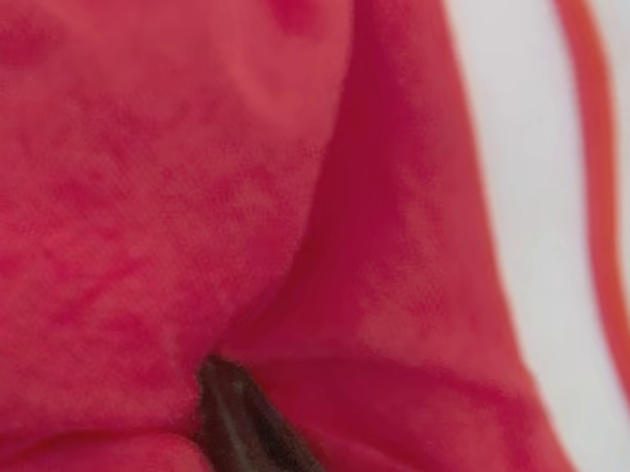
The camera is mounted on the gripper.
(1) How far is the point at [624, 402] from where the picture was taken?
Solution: 10.6 cm
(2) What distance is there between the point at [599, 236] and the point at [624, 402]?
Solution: 2.1 cm
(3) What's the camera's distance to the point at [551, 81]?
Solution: 11.3 cm
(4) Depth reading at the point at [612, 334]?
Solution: 10.8 cm
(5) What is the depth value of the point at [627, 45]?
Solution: 11.7 cm
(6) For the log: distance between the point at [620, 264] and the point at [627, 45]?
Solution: 3.0 cm
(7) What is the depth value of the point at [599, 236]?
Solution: 11.1 cm
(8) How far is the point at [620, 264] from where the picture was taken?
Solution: 11.1 cm
